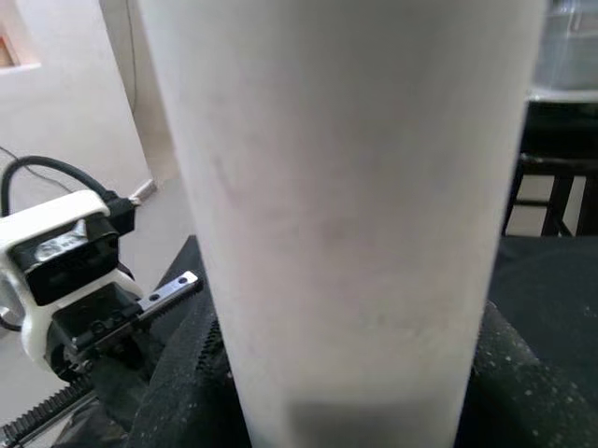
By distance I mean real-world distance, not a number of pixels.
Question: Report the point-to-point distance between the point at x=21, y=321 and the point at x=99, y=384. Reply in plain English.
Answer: Just about 58 mm.

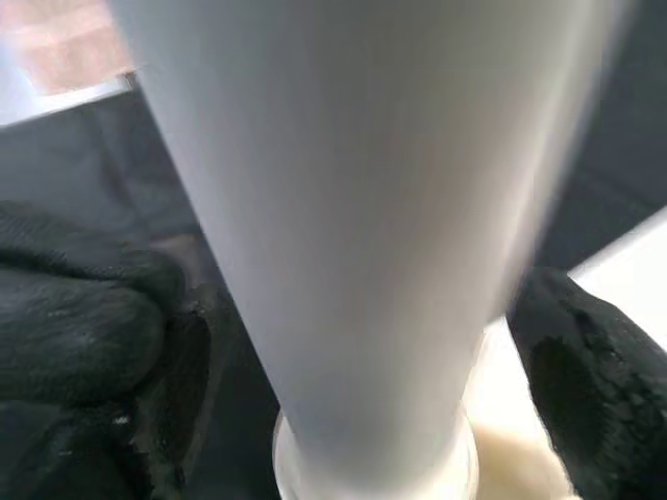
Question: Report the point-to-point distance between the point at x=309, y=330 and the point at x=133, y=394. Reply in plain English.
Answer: Just about 27 mm.

